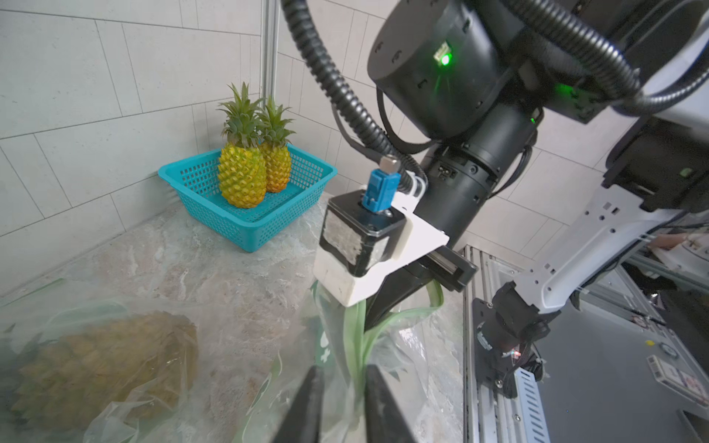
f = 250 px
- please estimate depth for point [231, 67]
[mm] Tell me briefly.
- Relative to the camera, point [231, 67] sits at a depth of 586 mm.
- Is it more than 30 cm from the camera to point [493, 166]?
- no
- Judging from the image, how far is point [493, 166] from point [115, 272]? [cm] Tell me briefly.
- Between point [493, 166] and point [115, 272], the distance is 56.4 cm.
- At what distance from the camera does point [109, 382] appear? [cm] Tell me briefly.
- From where the picture was taken, point [109, 382] is about 23.9 cm away.
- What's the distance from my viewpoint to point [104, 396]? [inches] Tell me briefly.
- The camera is separated from point [104, 396] by 9.2 in.
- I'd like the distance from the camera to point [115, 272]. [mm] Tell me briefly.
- Measured from the camera, point [115, 272] is 423 mm away.
